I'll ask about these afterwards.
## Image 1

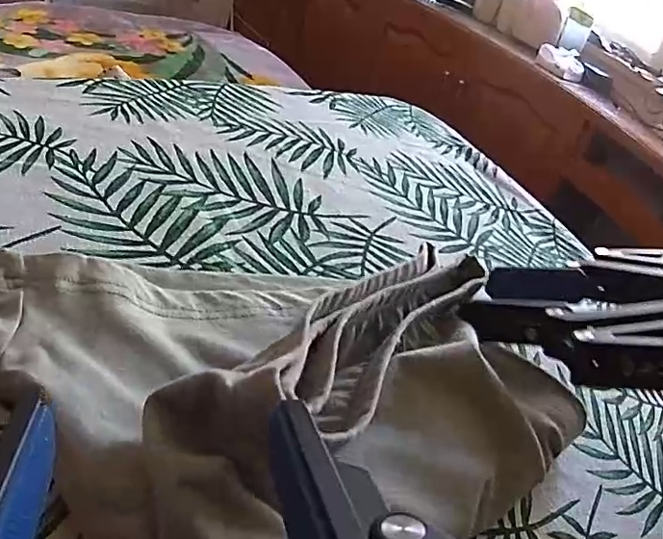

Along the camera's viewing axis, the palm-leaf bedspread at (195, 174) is 32 centimeters out.
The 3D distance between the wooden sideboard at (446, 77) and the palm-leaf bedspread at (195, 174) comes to 143 centimeters.
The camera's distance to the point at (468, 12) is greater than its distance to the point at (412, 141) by 131 centimeters.
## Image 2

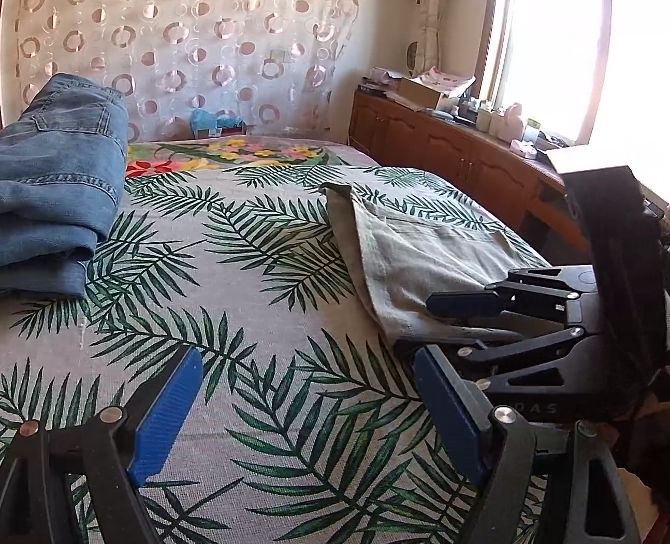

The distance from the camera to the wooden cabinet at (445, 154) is 155 centimeters.
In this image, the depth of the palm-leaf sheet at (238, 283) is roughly 23 centimeters.
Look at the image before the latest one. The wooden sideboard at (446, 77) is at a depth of 161 centimeters.
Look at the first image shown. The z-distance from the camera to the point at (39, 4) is 120 centimeters.
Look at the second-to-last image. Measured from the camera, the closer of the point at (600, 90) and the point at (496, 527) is the point at (496, 527).
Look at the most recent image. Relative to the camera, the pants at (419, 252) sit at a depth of 27 centimeters.
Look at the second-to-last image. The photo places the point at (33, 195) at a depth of 25 centimeters.
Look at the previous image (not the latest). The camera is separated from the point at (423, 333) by 24 centimeters.
